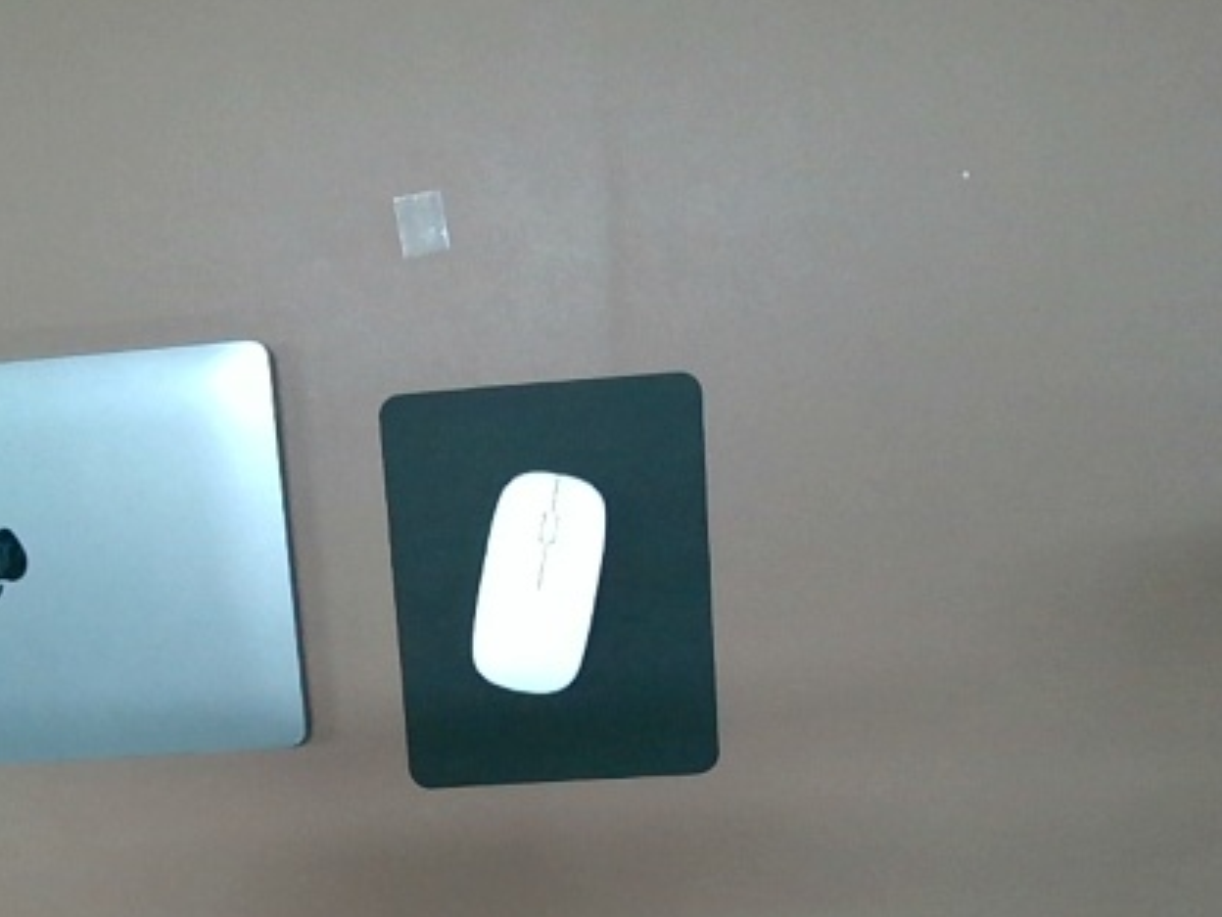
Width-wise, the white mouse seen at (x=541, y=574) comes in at two inches.
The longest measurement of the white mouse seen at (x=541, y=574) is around four inches.
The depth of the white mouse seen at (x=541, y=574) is twenty-three inches.
